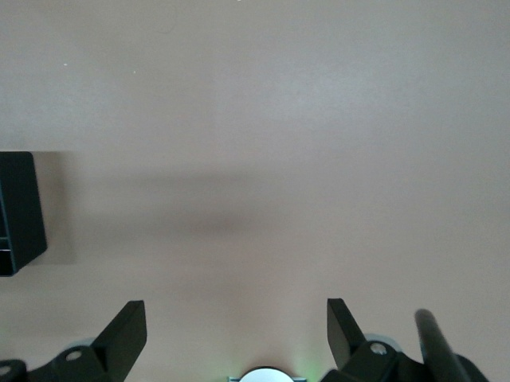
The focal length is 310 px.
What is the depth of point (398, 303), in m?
0.677
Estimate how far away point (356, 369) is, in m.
0.095
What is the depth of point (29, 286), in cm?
71.3
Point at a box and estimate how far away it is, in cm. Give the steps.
Pixel: (18, 210)
Edge pixels: (23, 152), (23, 267)
Span in the image = 267 - 152 = 115 px
Physical span ~ 23.1 cm
Distance = focal length * physical span / span in the image = 310 * 23.1 / 115 = 62.3 cm
